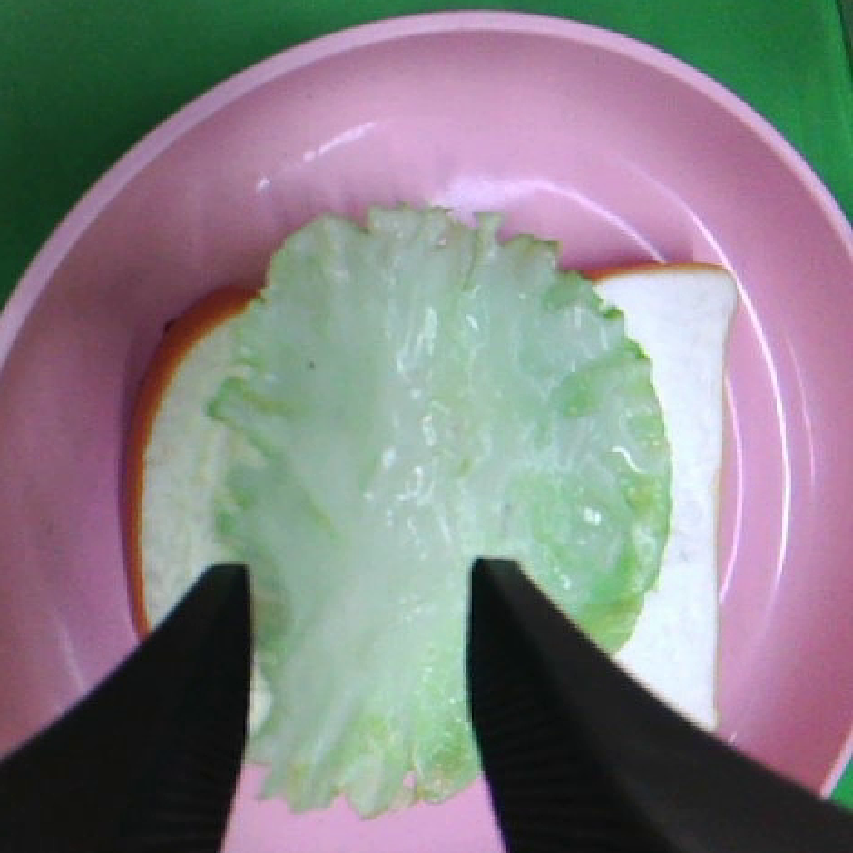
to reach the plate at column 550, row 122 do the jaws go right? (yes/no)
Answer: yes
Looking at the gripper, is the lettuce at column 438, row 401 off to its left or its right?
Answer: right
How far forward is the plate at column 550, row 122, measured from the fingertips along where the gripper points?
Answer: about 3.7 inches
